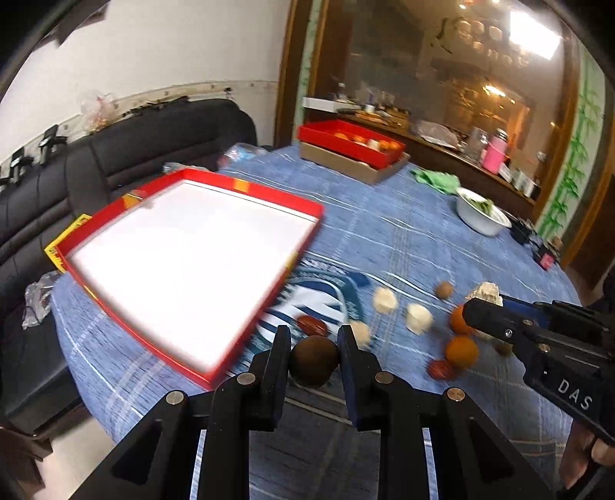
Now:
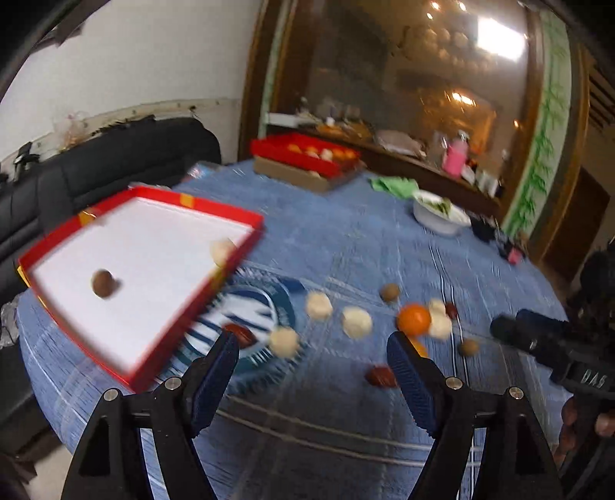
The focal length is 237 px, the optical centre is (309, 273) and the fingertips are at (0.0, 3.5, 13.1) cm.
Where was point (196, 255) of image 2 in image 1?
[260, 245]
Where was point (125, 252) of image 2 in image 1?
[179, 238]
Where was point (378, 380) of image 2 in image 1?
[437, 373]
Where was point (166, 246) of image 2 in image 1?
[225, 233]
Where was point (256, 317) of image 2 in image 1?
[327, 309]
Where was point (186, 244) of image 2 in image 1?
[247, 232]
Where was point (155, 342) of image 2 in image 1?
[236, 338]
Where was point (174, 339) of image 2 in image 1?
[249, 333]
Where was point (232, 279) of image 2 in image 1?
[298, 270]
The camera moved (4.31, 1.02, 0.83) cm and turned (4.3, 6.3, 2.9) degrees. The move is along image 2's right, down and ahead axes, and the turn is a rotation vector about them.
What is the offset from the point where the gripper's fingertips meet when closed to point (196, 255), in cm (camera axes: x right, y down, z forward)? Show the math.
Same point in image 1: (260, 245)
Lens distortion: too large to triangulate
Depth ≈ 25.4 cm
Right of the camera ≈ -13.1 cm
Down from the camera ≈ -2.0 cm
Offset = (right, down, depth) − fingertips = (-13.1, -2.0, 25.4) − (0.0, 3.5, 13.1) = (-13.1, -5.5, 12.3) cm
Between the fingers? no
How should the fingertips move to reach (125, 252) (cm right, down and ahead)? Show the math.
Same point in image 1: (179, 238)
Lens distortion: too large to triangulate
Depth ≈ 22.5 cm
Right of the camera ≈ -22.4 cm
Down from the camera ≈ -2.5 cm
Offset = (right, down, depth) − fingertips = (-22.4, -2.5, 22.5) − (0.0, 3.5, 13.1) = (-22.4, -6.0, 9.4) cm
Between the fingers? no
